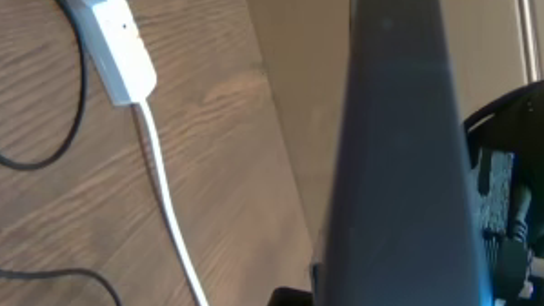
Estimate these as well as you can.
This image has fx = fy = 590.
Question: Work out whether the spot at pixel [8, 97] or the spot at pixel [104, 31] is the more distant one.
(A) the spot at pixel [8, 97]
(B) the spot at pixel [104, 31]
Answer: (B) the spot at pixel [104, 31]

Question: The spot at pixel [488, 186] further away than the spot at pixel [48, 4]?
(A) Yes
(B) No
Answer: (B) No

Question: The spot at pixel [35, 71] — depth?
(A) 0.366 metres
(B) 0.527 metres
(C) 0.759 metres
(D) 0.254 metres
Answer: (B) 0.527 metres

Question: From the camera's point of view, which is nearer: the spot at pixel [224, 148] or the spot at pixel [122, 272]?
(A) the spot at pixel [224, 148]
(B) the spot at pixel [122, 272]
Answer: (B) the spot at pixel [122, 272]

